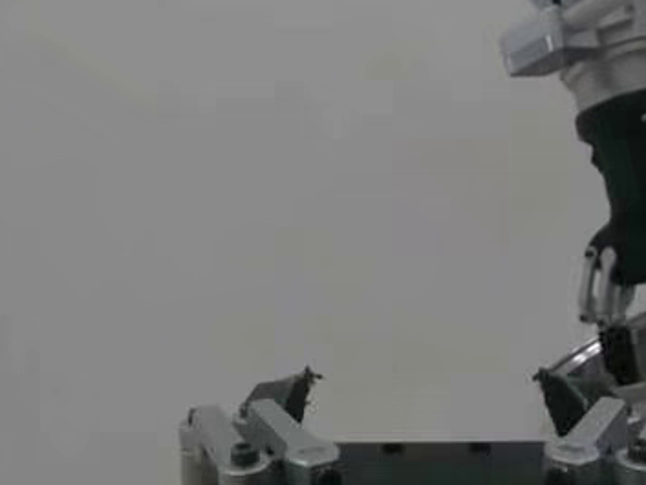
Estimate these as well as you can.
The surface at (414, 189) has a depth from the camera of 0.688 m.
The photo places the surface at (414, 321) at a depth of 0.674 m.
The surface at (107, 339) lies at roughly 0.666 m from the camera.
A straight line from the surface at (414, 189) to the surface at (414, 321) would be 0.150 m long.
The direct distance between the surface at (491, 209) and the surface at (560, 257) works out to 0.099 m.
A straight line from the surface at (361, 286) to the surface at (15, 409) would be 0.379 m long.
